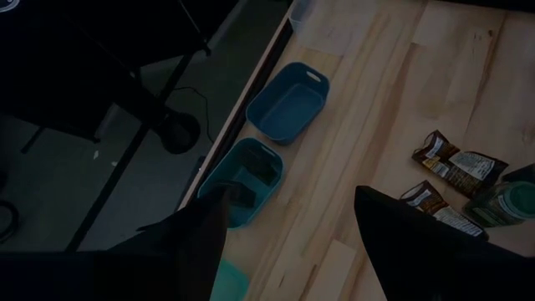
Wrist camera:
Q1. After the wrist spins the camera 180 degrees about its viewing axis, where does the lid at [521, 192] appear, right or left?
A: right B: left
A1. B

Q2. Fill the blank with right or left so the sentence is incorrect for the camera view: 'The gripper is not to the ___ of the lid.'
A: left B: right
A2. A

